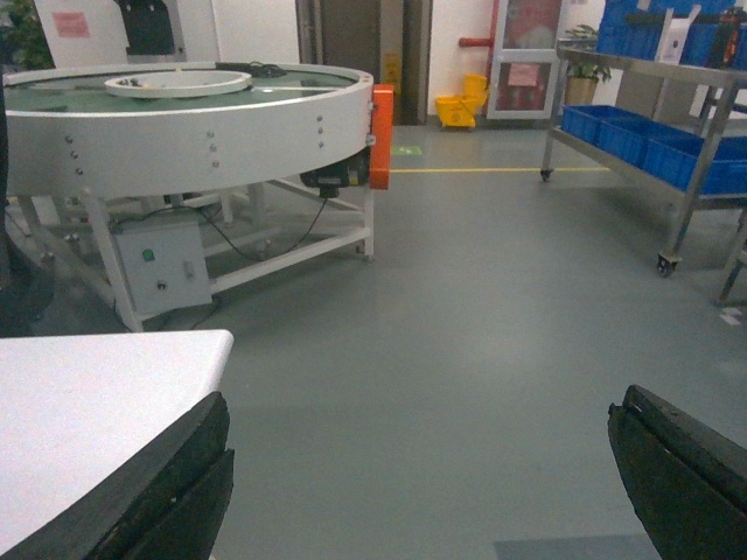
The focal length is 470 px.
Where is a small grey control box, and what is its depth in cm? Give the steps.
Pixel: (161, 253)
Edge pixels: (153, 216), (172, 309)
Span in the image = √((172 − 153)² + (309 − 216)²) = 95 px
True span ≈ 33.1 cm
Distance from the camera = focal length × true span / span in the image = 470 × 33.1 / 95 = 163.8 cm
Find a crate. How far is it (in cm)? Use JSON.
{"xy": [670, 162], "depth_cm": 227.1}
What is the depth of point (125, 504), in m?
0.070
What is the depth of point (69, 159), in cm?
133.2
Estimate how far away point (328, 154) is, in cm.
171.0
